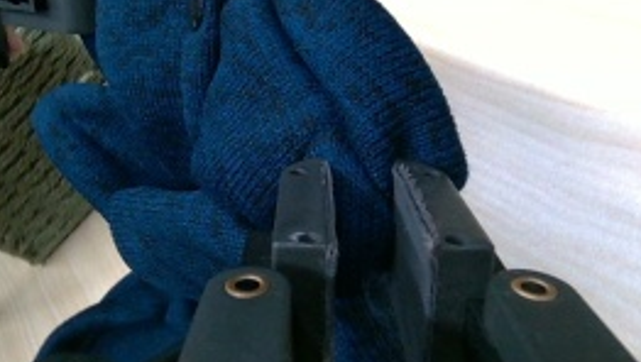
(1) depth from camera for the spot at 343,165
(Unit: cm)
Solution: Around 11.3 cm.
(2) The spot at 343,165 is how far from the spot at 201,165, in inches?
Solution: Around 1.6 in.
